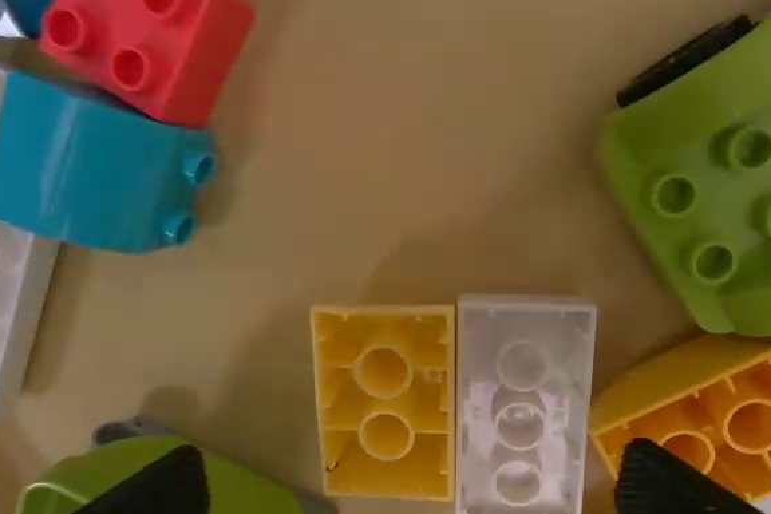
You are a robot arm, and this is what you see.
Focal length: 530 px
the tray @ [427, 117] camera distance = 12.9 centimeters
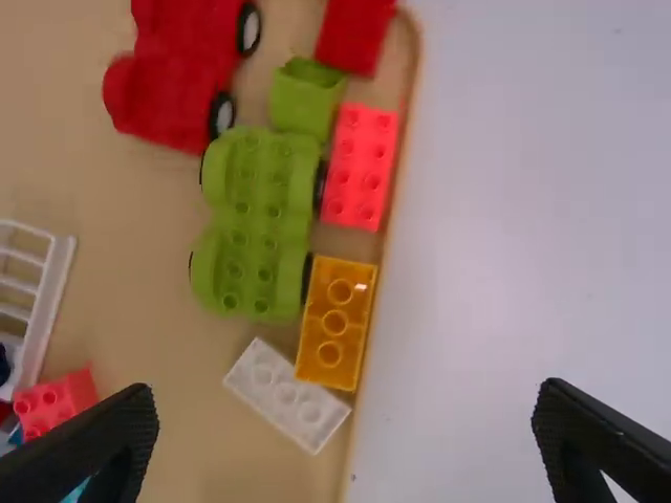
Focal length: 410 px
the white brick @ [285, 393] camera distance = 21.8 centimeters
